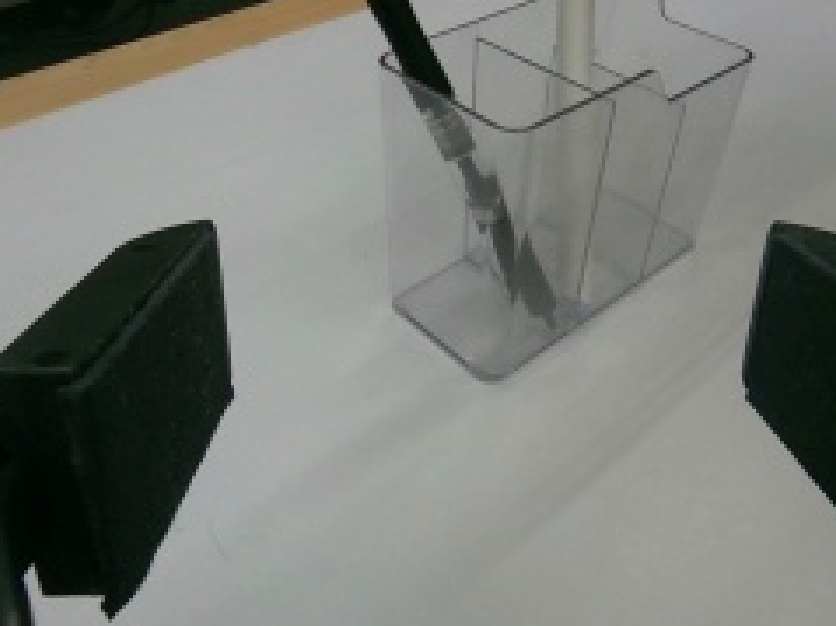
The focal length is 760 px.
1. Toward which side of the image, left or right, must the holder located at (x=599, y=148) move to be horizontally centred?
Left
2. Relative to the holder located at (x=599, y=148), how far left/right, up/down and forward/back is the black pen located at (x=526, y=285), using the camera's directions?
Left by 2.1 centimetres; down by 4.1 centimetres; forward by 1.4 centimetres
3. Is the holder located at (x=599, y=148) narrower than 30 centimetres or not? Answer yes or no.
Yes
